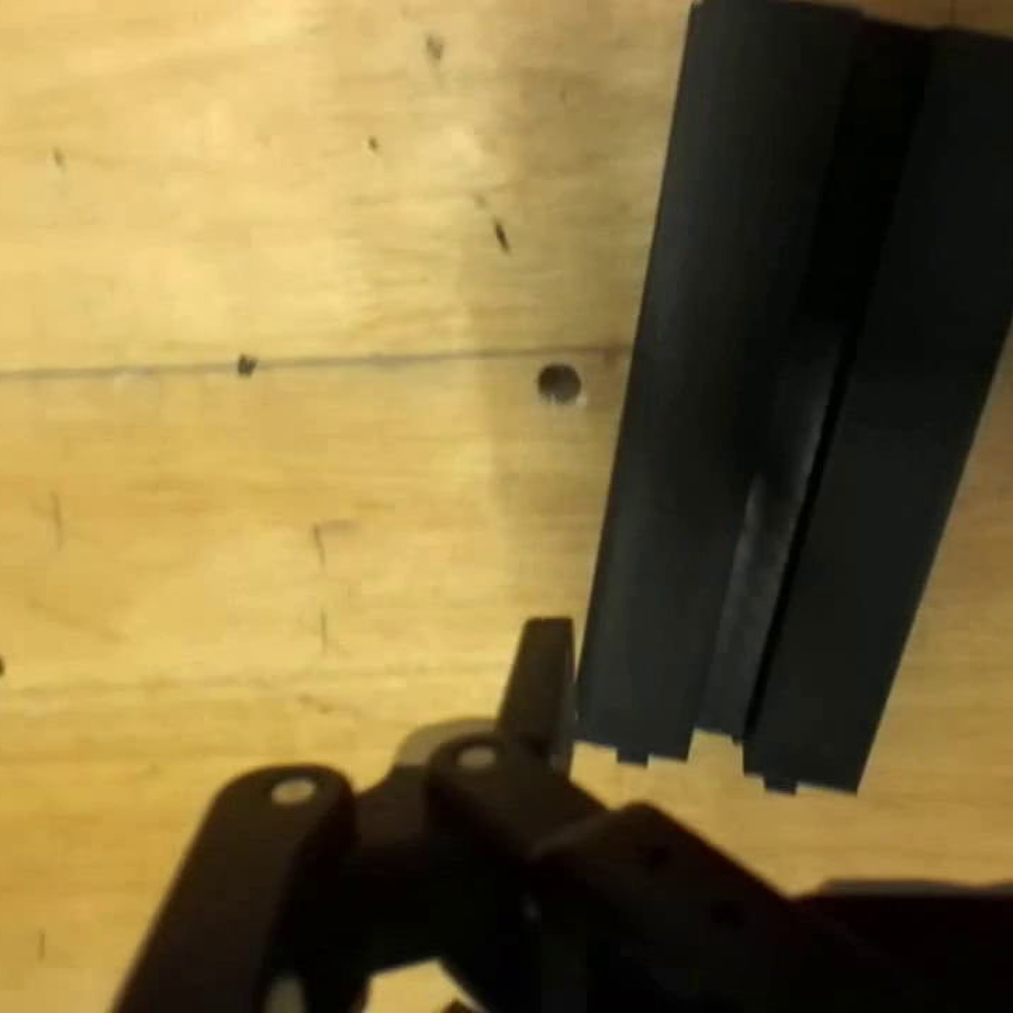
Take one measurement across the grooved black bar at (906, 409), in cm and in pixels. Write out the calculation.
Real size ≈ 2.4 cm
Endpoints: (846, 391), (976, 430)
Size in the image = √((976 − 846)² + (430 − 391)²) = 136 px
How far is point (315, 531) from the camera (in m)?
0.243
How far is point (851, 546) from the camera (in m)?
0.188
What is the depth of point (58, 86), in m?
0.206
